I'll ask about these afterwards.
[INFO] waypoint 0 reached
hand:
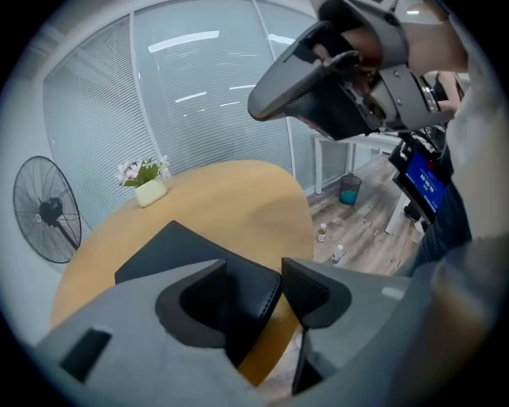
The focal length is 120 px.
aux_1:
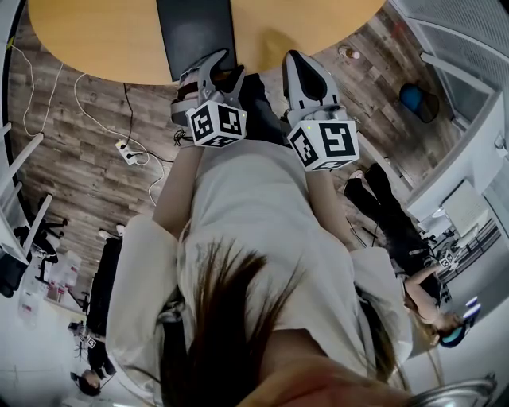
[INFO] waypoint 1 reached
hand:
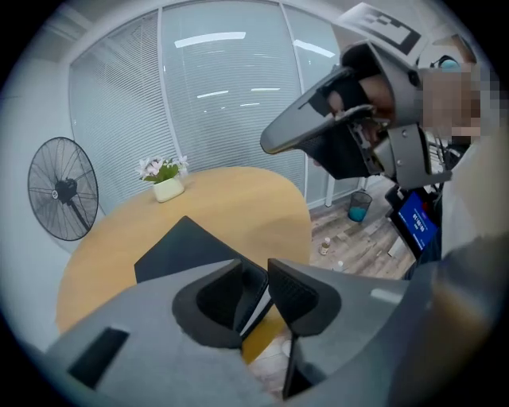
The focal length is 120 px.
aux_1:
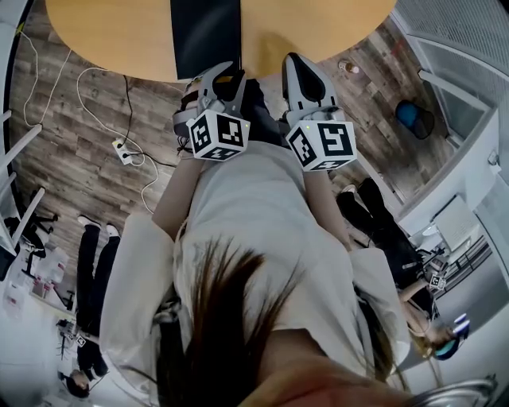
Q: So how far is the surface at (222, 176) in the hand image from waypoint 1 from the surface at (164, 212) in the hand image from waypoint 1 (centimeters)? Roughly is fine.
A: 32 cm
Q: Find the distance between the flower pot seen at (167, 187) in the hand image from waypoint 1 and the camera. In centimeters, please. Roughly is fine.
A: 41 cm
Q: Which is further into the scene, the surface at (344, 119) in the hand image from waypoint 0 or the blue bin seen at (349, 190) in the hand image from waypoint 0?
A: the blue bin seen at (349, 190) in the hand image from waypoint 0
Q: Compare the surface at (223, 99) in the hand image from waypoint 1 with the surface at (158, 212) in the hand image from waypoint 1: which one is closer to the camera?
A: the surface at (158, 212) in the hand image from waypoint 1
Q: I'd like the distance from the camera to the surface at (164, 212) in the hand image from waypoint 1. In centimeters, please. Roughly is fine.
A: 34 cm
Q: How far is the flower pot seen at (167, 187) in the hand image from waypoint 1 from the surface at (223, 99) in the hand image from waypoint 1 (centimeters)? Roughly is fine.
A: 76 cm
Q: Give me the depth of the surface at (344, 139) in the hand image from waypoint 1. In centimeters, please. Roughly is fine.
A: 9 cm
